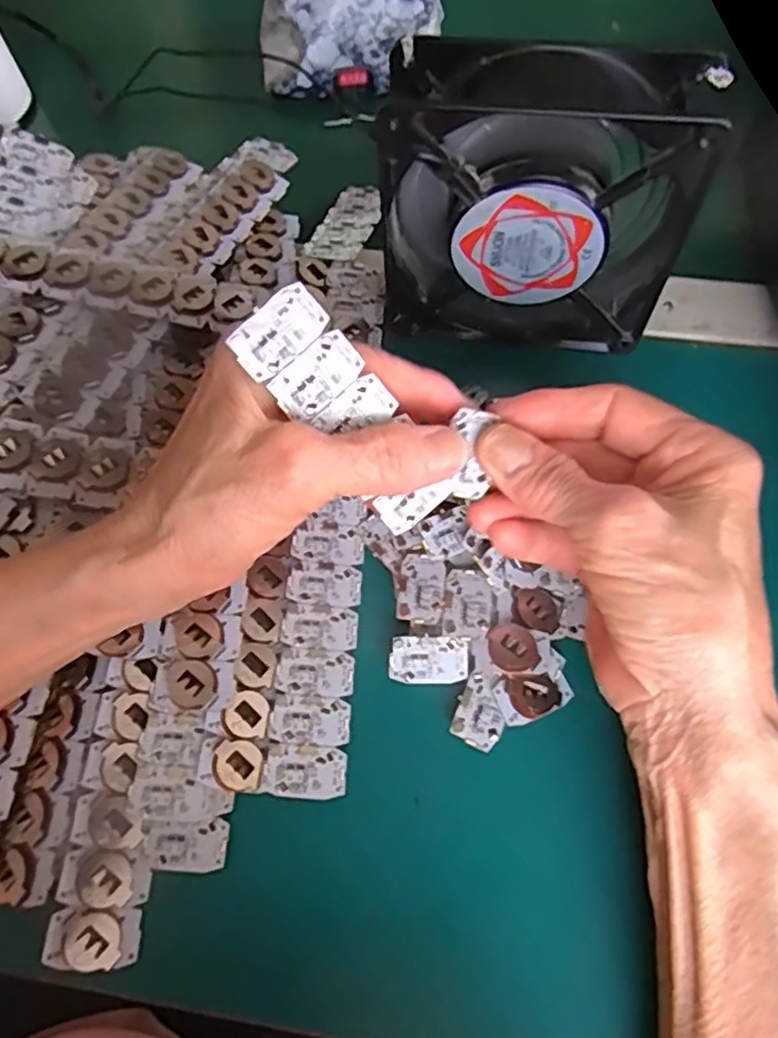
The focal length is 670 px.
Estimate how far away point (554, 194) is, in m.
0.267
